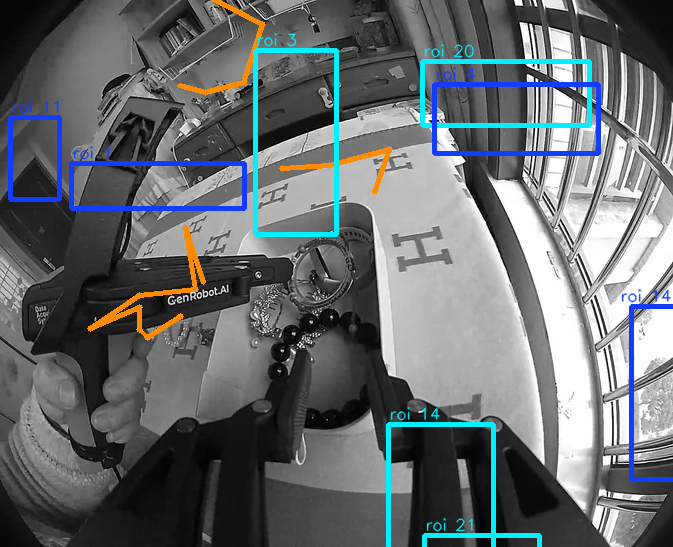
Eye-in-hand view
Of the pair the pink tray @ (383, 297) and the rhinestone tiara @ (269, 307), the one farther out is the rhinestone tiara.
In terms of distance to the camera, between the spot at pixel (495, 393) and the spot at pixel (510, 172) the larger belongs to the spot at pixel (510, 172).
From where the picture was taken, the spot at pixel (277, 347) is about 7.2 inches away.
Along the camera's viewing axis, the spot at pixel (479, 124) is 26.7 inches out.
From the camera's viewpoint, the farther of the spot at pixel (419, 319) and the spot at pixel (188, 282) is the spot at pixel (419, 319).
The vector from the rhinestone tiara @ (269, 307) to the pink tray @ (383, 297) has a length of 4.1 inches.
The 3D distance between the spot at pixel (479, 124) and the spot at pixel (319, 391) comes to 38.6 inches.
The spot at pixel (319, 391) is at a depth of 6.9 inches.
